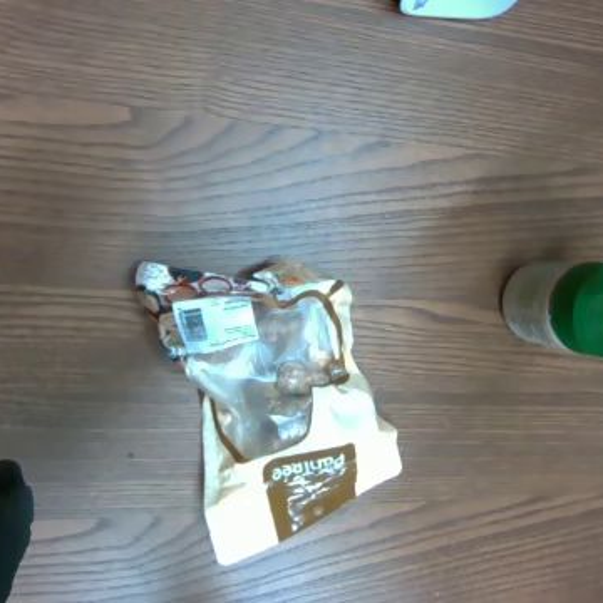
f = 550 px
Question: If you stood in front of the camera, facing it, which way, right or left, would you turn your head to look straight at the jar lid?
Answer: left

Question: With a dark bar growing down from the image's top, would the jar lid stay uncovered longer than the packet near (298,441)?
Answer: no

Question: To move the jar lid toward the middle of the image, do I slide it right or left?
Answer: left

